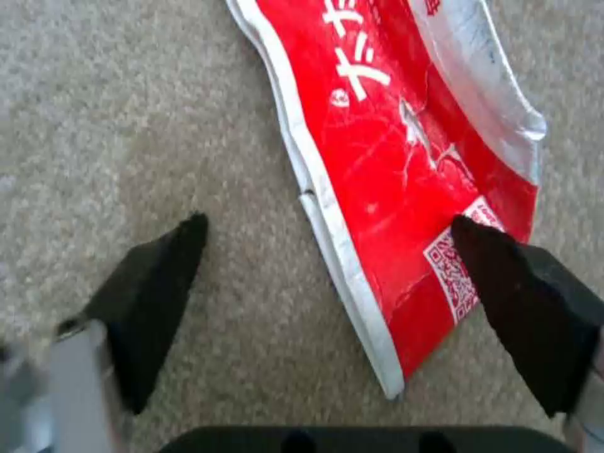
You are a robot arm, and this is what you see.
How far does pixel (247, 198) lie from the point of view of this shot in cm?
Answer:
12.6
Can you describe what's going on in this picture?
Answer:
A crumpled, shiny red packet with white and silver parts lies on a speckled, greyish-brown surface. Two dark gripper fingers reach in from the lower left and right, and the right one overlaps part of the packet.
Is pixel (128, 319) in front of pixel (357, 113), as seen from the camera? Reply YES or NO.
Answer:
YES
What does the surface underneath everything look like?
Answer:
It has a fine, speckled texture in greyish-brown tones.
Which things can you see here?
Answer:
A crumpled packet, gripper fingers and a speckled surface.
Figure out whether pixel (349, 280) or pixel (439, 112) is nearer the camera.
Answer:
pixel (349, 280)
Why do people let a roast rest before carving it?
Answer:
Resting helps the meat hold on to its juices when it's cut.
